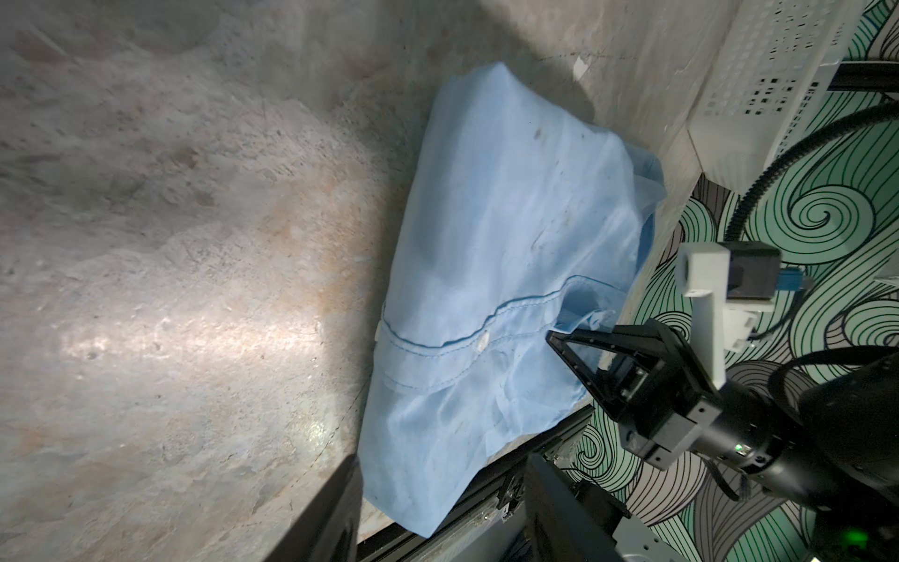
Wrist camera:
tcp to the cloth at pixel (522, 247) along the approach axis, how far
Use cm.
11.7 cm.
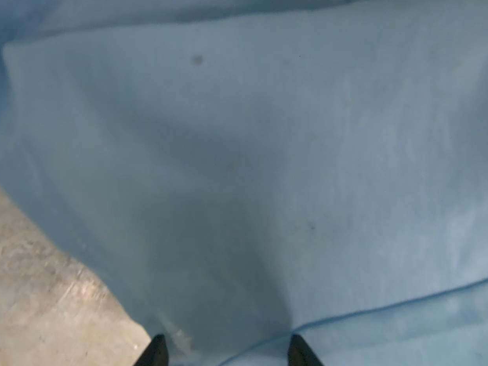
tcp to the cloth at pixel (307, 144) along the approach axis, how far
Use cm.
2.3 cm.
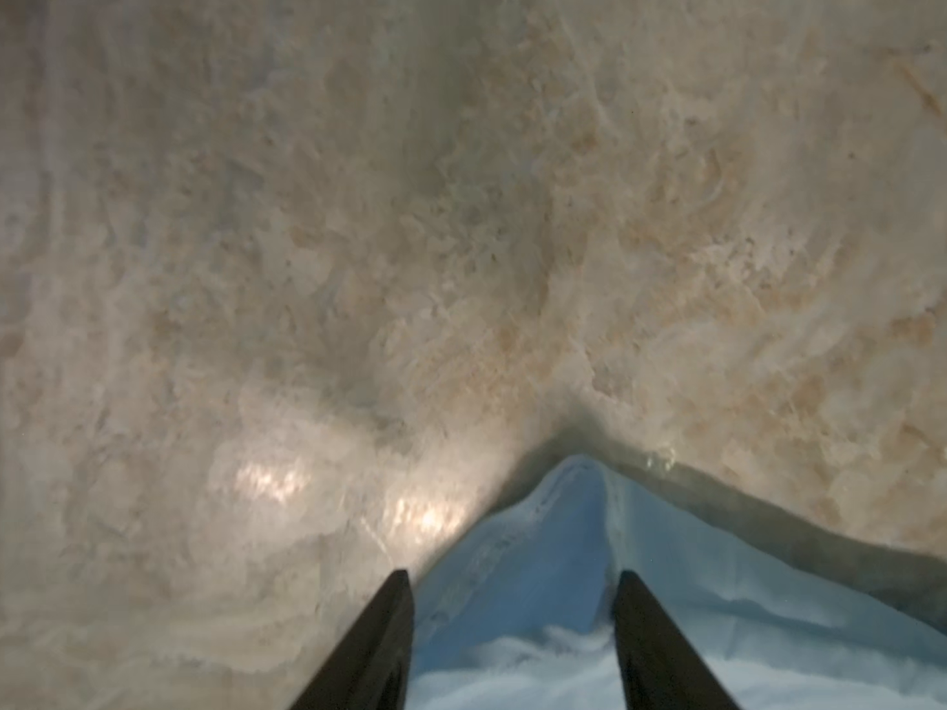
tcp to the fabric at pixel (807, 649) along the approach axis, how far
Use cm.
1.9 cm.
